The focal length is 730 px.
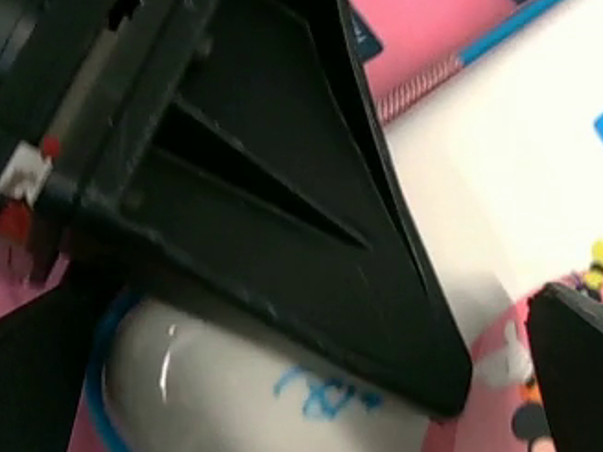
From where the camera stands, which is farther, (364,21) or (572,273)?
(364,21)

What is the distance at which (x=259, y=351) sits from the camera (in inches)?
5.79

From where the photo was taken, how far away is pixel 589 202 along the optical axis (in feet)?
0.561

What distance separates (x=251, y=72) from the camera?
13.1cm

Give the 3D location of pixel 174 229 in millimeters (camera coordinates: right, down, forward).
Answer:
(-20, 1, 118)

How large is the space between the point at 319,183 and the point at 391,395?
0.041 meters

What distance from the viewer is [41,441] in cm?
12.4

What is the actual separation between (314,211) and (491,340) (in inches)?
2.17

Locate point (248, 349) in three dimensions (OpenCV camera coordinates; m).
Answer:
(-0.011, 0.025, 0.147)

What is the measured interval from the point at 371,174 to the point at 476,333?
4.7 centimetres

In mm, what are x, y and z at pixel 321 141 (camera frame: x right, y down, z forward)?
(4, -16, 135)

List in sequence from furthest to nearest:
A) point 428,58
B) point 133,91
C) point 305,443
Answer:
point 428,58 → point 305,443 → point 133,91

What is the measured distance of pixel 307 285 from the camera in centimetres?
12.7

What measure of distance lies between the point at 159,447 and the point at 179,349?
0.020 m

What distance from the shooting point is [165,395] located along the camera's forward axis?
14.6 centimetres

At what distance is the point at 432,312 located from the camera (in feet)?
0.452

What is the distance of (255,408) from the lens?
0.145m

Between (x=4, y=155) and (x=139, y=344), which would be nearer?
(x=4, y=155)

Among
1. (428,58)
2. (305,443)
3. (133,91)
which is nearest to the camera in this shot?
(133,91)

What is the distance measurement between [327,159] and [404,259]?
0.079 ft

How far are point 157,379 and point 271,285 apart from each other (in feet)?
0.127

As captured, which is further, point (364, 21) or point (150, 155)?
point (364, 21)

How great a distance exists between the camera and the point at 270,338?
0.413ft
